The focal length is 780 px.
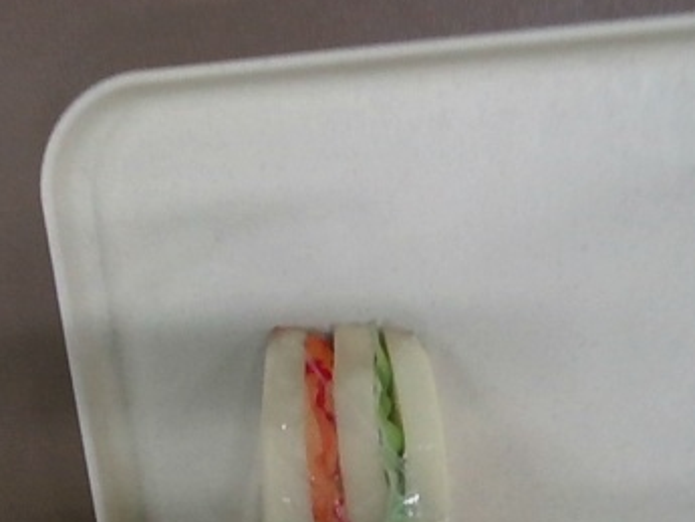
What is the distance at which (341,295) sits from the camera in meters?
0.24

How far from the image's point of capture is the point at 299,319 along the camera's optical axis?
240 millimetres

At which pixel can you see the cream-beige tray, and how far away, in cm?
(693, 261), 22.5 cm

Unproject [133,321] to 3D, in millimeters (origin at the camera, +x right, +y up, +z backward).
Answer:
(-66, -19, -245)

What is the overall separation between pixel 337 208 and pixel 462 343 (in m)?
0.06

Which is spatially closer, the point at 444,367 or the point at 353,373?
the point at 353,373

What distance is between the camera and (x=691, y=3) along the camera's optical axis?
22.0 cm

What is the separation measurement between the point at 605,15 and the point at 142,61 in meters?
0.13

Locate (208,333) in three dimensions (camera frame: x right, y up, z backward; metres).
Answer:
(-0.043, -0.023, -0.243)

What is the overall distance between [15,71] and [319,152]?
3.78 inches

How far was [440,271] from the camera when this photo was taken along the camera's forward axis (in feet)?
0.77

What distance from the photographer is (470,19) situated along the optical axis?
8.99 inches

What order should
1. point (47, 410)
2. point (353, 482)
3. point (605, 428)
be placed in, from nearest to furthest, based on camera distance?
point (353, 482), point (605, 428), point (47, 410)

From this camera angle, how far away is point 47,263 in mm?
251

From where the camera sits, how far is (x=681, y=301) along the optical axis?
22.6 centimetres

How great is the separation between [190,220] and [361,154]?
0.06 metres

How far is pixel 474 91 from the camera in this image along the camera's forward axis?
0.748 feet

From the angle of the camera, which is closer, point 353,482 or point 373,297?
point 353,482
